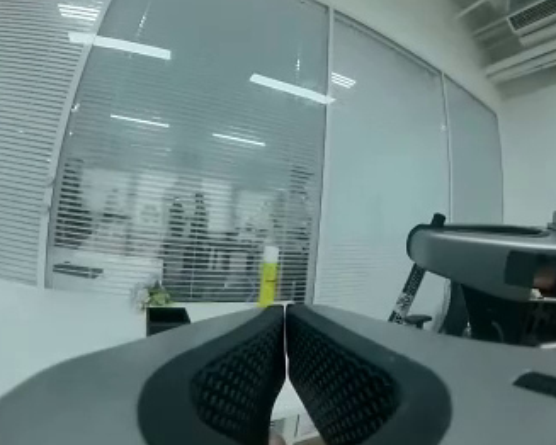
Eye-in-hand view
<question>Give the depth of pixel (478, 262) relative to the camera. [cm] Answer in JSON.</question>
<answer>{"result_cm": 12.0}</answer>
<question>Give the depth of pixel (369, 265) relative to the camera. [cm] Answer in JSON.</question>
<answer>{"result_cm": 129.2}</answer>
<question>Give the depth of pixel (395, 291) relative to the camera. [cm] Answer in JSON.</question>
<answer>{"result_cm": 138.7}</answer>
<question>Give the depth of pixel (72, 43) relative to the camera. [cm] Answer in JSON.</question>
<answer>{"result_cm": 67.3}</answer>
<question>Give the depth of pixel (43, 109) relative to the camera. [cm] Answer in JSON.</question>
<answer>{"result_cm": 66.6}</answer>
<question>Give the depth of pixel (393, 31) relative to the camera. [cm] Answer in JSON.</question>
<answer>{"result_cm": 134.8}</answer>
